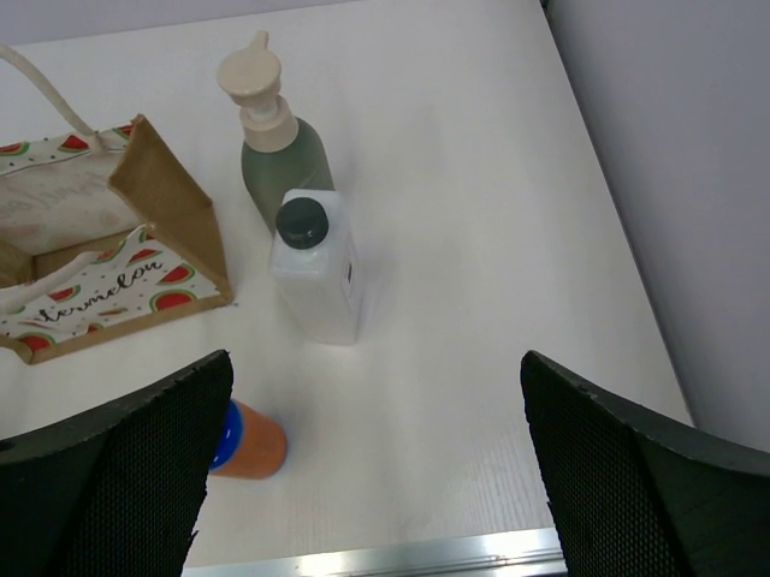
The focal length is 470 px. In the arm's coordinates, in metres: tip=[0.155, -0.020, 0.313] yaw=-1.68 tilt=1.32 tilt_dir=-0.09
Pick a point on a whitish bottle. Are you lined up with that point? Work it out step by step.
Whitish bottle: at (318, 278)
Spot straight below the gripper: (400, 459)
Offset right in the picture ≈ -0.052 m
Offset up in the picture ≈ 0.106 m
Picture right, in the arm's axes = (cos(yaw), sin(yaw)) = (cos(-1.68), sin(-1.68)) = (-0.109, -0.994)
Picture up, in the arm's axes = (-sin(yaw), cos(yaw)) = (0.994, -0.109)
Move = offset right × picture right + offset up × picture up = -0.052 × (-0.109, -0.994) + 0.106 × (0.994, -0.109) = (0.111, 0.040) m
Target = tip + move = (0.155, -0.020) + (0.111, 0.040) = (0.266, 0.020) m
Distance to move = √(0.111² + 0.040²) = 0.118 m
Lined up (within 0.02 m)? 0.118 ≥ 0.02, so no
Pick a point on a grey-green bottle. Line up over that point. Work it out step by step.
Grey-green bottle: at (285, 161)
Spot straight below the gripper: (400, 459)
Offset right in the picture ≈ -0.093 m
Offset up in the picture ≈ 0.231 m
Picture right, in the arm's axes = (cos(yaw), sin(yaw)) = (cos(-1.68), sin(-1.68)) = (-0.109, -0.994)
Picture up, in the arm's axes = (-sin(yaw), cos(yaw)) = (0.994, -0.109)
Move = offset right × picture right + offset up × picture up = -0.093 × (-0.109, -0.994) + 0.231 × (0.994, -0.109) = (0.240, 0.067) m
Target = tip + move = (0.155, -0.020) + (0.240, 0.067) = (0.395, 0.047) m
Distance to move = √(0.240² + 0.067²) = 0.249 m
Lined up to begin with (within 0.02 m)? 0.249 ≥ 0.02, so no
